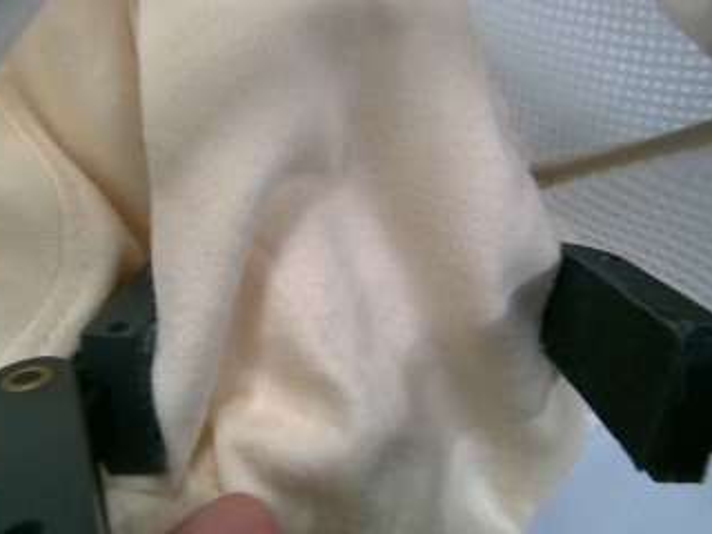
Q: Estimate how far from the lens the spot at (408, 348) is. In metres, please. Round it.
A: 0.08 metres
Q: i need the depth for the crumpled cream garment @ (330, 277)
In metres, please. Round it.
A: 0.08 metres
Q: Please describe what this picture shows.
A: The picture shows a close view of crumpled cream fabric between two dark gripper fingers, with a fingertip at the bottom edge and a white mesh-like surface in the background.
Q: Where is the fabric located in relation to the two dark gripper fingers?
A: Between the two gripper fingers.
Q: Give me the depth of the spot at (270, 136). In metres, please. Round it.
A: 0.07 metres
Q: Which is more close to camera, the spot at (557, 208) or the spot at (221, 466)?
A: the spot at (221, 466)
